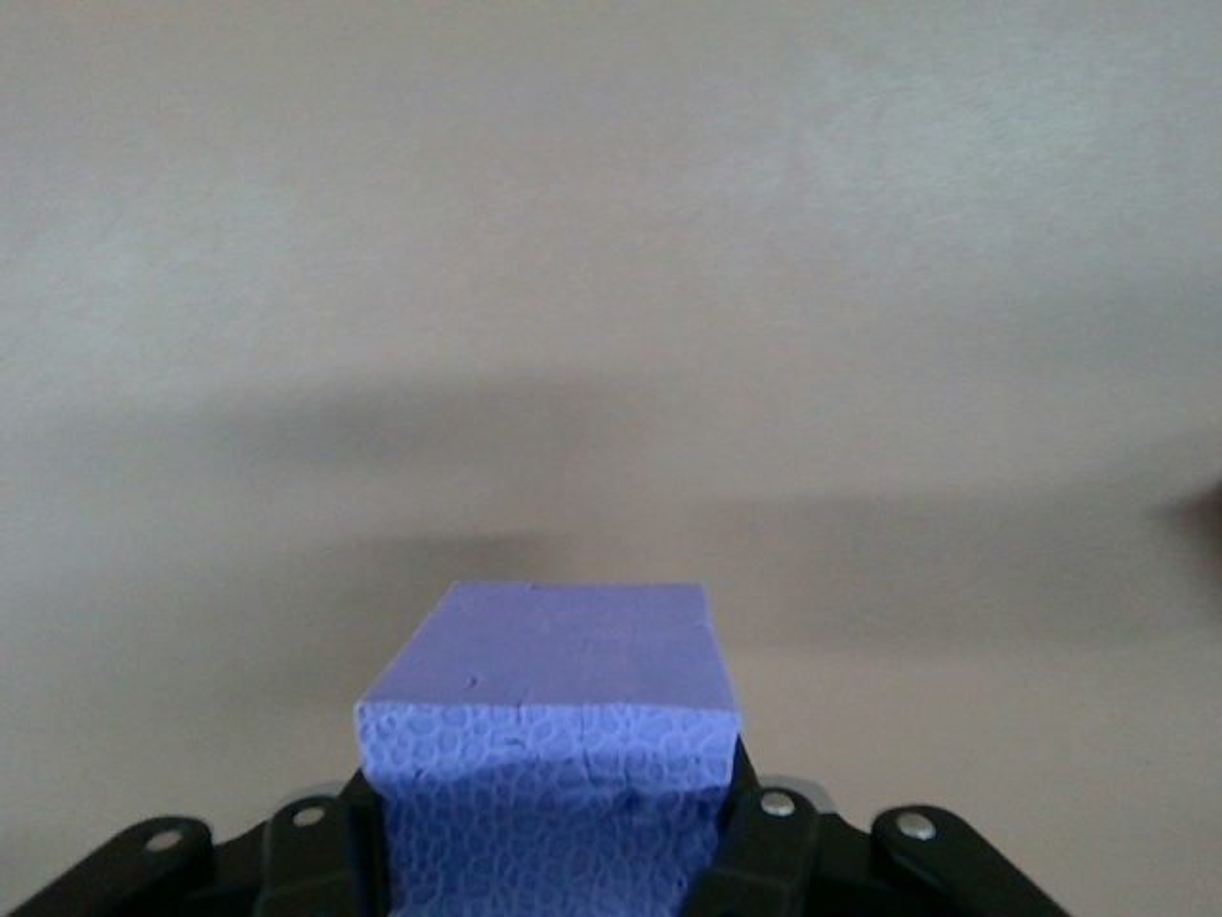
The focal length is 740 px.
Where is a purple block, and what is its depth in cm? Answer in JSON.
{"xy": [548, 730], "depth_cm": 11.1}
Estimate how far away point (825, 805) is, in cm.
30.3
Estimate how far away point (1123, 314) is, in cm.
25.4
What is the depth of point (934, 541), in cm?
27.6
